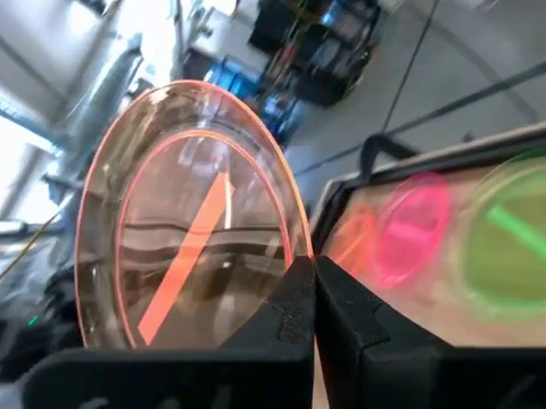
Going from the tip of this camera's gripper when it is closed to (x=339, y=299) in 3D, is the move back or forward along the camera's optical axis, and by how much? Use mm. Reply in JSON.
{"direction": "back", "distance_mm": 32}

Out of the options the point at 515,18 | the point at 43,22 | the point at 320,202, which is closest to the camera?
the point at 320,202

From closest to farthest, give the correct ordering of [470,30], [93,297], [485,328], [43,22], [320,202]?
1. [93,297]
2. [485,328]
3. [320,202]
4. [470,30]
5. [43,22]

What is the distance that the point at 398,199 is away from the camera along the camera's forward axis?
552 mm

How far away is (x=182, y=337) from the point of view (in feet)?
0.524

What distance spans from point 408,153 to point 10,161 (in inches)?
155.58

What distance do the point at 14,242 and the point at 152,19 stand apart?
10.473 ft

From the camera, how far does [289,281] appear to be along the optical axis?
0.281 feet

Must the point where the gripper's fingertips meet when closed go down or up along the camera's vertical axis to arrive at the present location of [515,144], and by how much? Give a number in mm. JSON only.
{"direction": "up", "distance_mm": 79}

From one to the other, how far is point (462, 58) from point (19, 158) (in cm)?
394.6

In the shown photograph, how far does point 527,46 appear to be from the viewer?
182.2 centimetres

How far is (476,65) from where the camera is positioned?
86.34 inches

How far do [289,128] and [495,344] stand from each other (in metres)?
5.981

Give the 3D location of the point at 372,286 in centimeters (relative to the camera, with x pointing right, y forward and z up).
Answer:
(14.1, 51.5, -11.6)

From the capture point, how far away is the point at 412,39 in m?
3.465

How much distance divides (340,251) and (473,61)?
2.163 meters

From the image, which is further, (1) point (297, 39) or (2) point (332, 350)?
(1) point (297, 39)

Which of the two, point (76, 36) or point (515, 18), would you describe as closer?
point (515, 18)

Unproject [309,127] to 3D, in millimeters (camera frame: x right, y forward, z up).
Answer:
(582, 5743, 1195)

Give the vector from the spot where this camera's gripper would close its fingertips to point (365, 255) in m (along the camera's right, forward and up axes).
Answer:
(0.133, 0.463, -0.060)

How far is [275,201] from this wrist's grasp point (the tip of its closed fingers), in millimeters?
40

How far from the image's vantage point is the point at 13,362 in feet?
1.137

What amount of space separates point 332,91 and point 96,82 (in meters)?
2.896

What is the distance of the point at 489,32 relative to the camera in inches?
87.20

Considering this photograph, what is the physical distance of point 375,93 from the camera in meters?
3.737

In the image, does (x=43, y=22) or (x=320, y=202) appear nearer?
(x=320, y=202)

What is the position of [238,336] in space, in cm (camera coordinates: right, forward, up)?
(-0.6, 6.1, -2.2)
